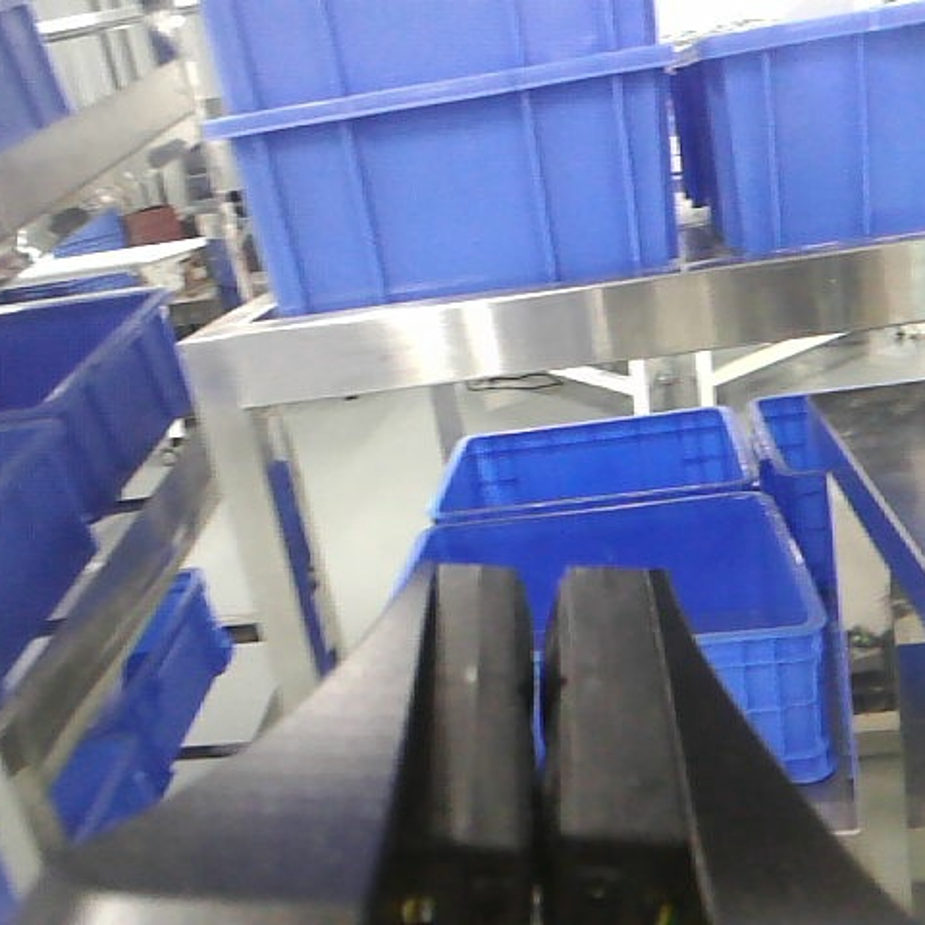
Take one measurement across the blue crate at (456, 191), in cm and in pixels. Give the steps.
Physical span: about 31.0 cm
Endpoints: (257, 224), (668, 156)
Span in pixels = sqrt((668 - 257)^2 + (224 - 156)^2) = 417 px
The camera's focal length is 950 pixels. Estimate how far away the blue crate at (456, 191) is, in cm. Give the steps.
Depth = focal length * physical span / span in pixels = 950 * 31.0 / 417 = 70.6 cm
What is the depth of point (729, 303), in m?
0.682
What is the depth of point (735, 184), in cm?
72.0
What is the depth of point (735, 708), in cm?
9.3
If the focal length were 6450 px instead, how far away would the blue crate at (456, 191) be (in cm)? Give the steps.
Depth = focal length * physical span / span in pixels = 6450 * 31.0 / 417 = 479.5 cm
